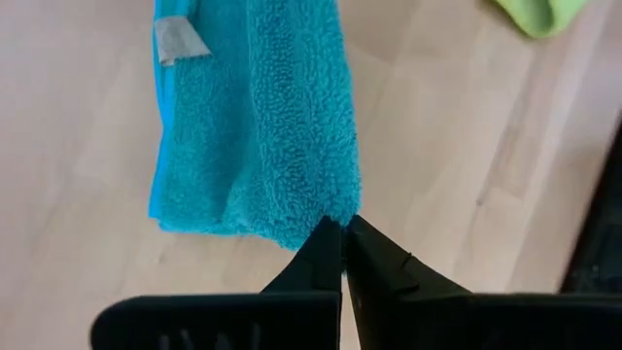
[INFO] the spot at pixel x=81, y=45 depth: 6.4 inches
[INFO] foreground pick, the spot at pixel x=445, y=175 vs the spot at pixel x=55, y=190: the spot at pixel x=55, y=190
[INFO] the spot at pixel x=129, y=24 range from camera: 6.6 inches
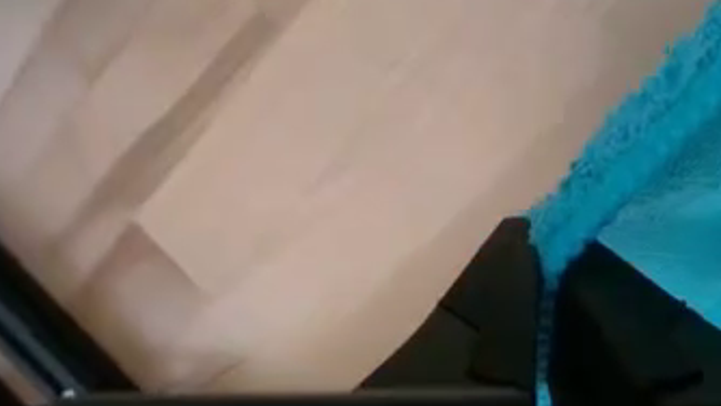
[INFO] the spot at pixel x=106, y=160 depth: 12.1 inches
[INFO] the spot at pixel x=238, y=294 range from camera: 11.9 inches
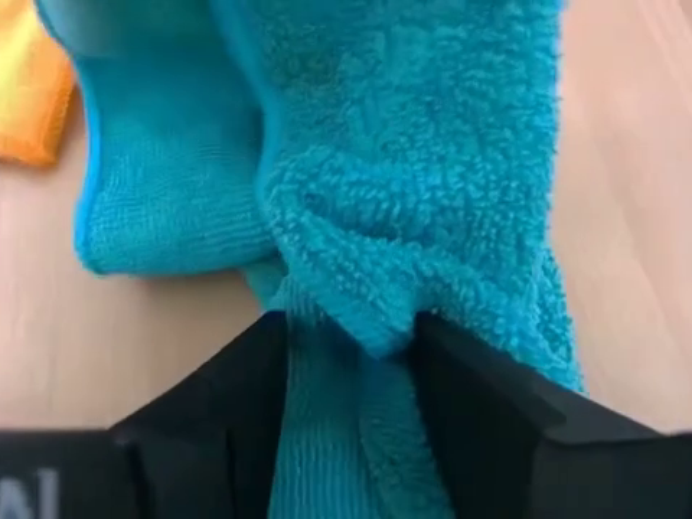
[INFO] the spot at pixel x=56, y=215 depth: 5.4 inches
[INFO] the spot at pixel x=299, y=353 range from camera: 4.2 inches
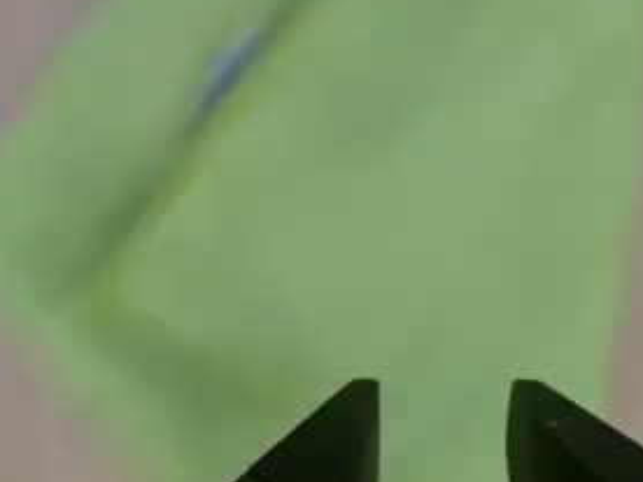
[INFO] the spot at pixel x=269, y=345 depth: 7.8 inches
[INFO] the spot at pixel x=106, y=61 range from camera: 7.7 inches
